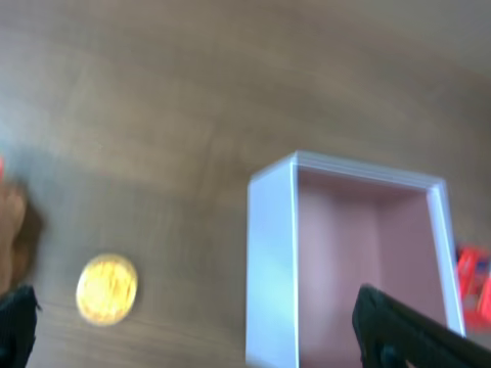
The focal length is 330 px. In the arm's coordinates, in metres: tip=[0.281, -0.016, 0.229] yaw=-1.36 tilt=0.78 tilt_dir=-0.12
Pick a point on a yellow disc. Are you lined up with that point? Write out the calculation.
Yellow disc: at (106, 289)
Spot straight below the gripper: (121, 284)
Error right in the image ≈ -0.013 m
Error up in the image ≈ -0.004 m
Image right, in the arm's axes = (cos(yaw), sin(yaw)) = (cos(-1.36), sin(-1.36)) = (0.209, -0.978)
Image up, in the arm's axes = (-sin(yaw), cos(yaw)) = (0.978, 0.209)
Move = error right × image right + error up × image up = -0.013 × (0.209, -0.978) + (-0.004) × (0.978, 0.209) = (-0.007, 0.012) m
Target = tip + move = (0.281, -0.016) + (-0.007, 0.012) = (0.274, -0.004) m
Length of the move = √((-0.007)² + 0.012²) = 0.014 m
Lined up (within 0.02 m)? 0.014 < 0.02, so yes
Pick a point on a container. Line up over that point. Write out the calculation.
Container: at (350, 221)
Spot straight below the gripper: (121, 284)
Error right in the image ≈ 0.285 m
Error up in the image ≈ 0.077 m
Image right, in the arm's axes = (cos(yaw), sin(yaw)) = (cos(-1.36), sin(-1.36)) = (0.209, -0.978)
Image up, in the arm's axes = (-sin(yaw), cos(yaw)) = (0.978, 0.209)
Move = error right × image right + error up × image up = 0.285 × (0.209, -0.978) + 0.077 × (0.978, 0.209) = (0.135, -0.263) m
Target = tip + move = (0.281, -0.016) + (0.135, -0.263) = (0.416, -0.279) m
Length of the move = √(0.135² + (-0.263)²) = 0.296 m
Lined up before the move (within 0.02 m)? 0.296 ≥ 0.02, so no
